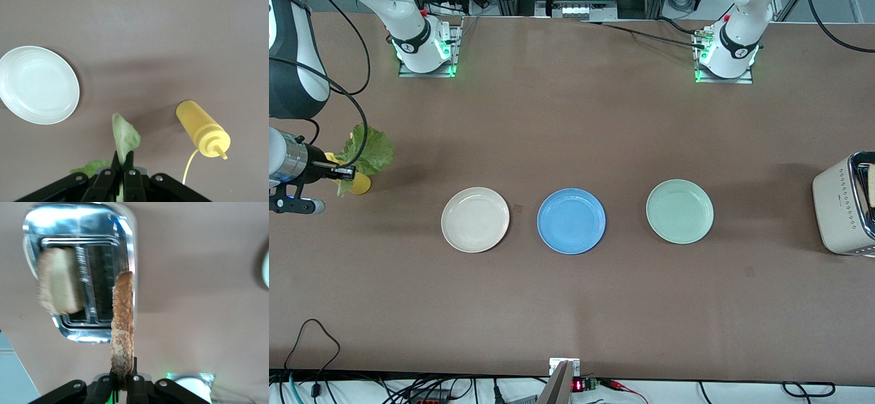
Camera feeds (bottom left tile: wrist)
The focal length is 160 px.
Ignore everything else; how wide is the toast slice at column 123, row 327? Around 16 millimeters, I'd say.
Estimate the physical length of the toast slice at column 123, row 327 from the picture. I make the toast slice at column 123, row 327 about 96 millimeters.
